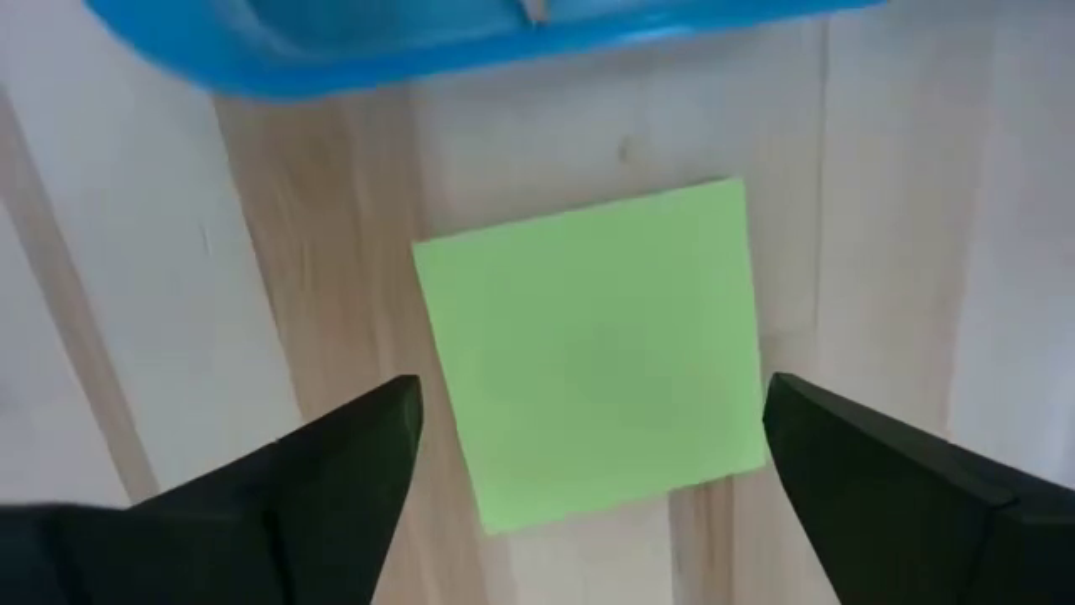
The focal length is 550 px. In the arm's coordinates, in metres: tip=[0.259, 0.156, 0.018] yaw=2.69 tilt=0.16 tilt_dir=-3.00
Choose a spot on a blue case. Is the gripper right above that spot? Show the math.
Blue case: pixel (271, 49)
Where the gripper would land: (577, 361)
Error right in the picture ≈ -0.057 m
Error up in the picture ≈ 0.065 m
Picture right, in the arm's axes = (cos(yaw), sin(yaw)) = (cos(2.69), sin(2.69)) = (-0.900, 0.436)
Picture up, in the arm's axes = (-sin(yaw), cos(yaw)) = (-0.436, -0.900)
Move = error right × picture right + error up × picture up = -0.057 × (-0.900, 0.436) + 0.065 × (-0.436, -0.900) = (0.023, -0.083) m
Goal = tip + move = (0.259, 0.156) + (0.023, -0.083) = (0.282, 0.073) m
Distance to move = √(0.023² + (-0.083)²) = 0.086 m
Lined up (within 0.02 m)? 0.086 ≥ 0.02, so no
